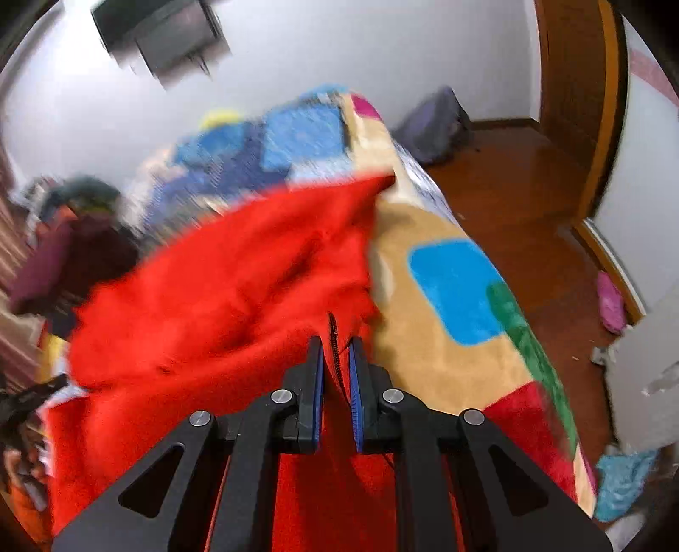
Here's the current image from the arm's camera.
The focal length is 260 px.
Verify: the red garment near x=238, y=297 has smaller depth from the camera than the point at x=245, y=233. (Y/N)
Y
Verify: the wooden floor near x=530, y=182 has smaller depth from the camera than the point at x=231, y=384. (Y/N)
N
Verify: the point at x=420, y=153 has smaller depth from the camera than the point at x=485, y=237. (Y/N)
N
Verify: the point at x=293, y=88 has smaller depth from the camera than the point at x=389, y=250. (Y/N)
N
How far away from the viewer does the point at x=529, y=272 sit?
688 mm
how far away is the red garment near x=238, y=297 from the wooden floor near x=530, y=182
1369 mm
